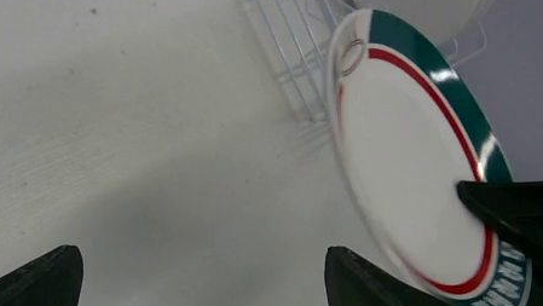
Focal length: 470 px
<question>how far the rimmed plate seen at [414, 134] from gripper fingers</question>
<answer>20.1cm.</answer>
